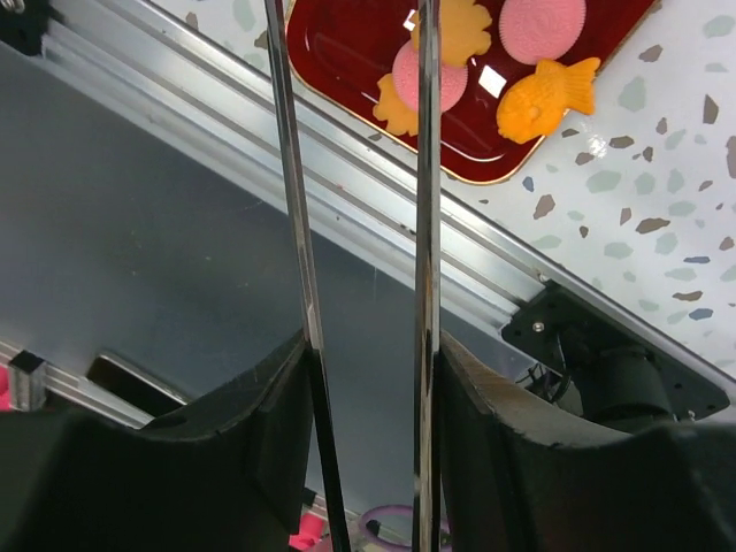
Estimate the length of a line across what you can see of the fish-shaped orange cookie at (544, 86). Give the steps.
True span ≈ 3.2 cm
Edges: (536, 68), (560, 120)
Span in pixels = √((560 - 536)² + (120 - 68)²) = 57 px
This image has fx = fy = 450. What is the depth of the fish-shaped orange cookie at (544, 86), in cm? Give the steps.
Depth = focal length · true span / span in pixels = 450 · 3.2 / 57 = 25.3 cm
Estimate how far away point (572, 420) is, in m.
0.075
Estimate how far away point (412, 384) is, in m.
0.466
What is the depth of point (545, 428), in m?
0.068
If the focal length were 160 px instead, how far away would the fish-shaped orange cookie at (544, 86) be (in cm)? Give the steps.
Depth = focal length · true span / span in pixels = 160 · 3.2 / 57 = 9.0 cm
